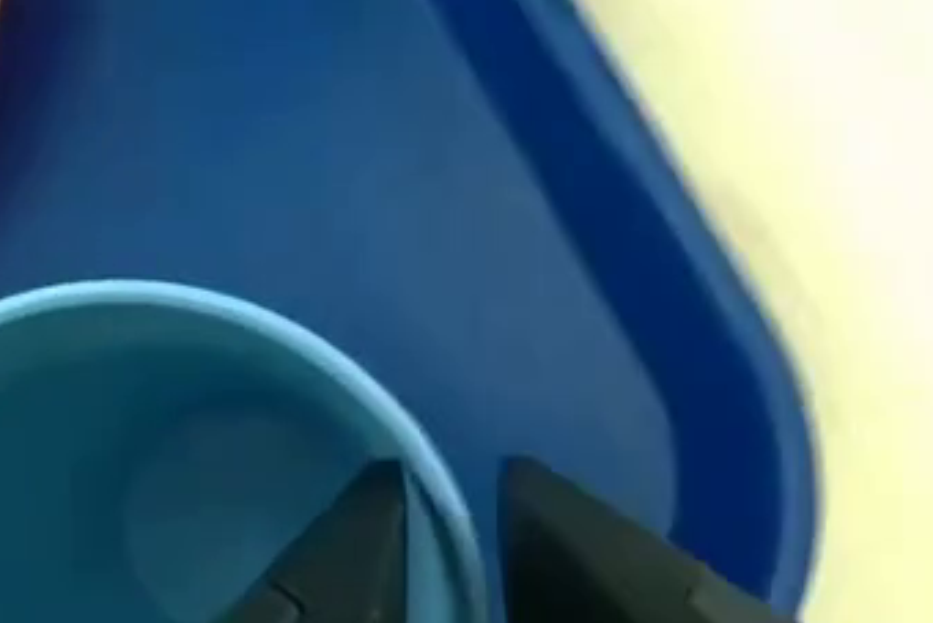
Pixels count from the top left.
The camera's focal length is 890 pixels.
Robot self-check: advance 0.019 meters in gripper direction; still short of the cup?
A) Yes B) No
A) Yes
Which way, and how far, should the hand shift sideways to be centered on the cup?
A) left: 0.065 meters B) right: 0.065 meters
A) left: 0.065 meters
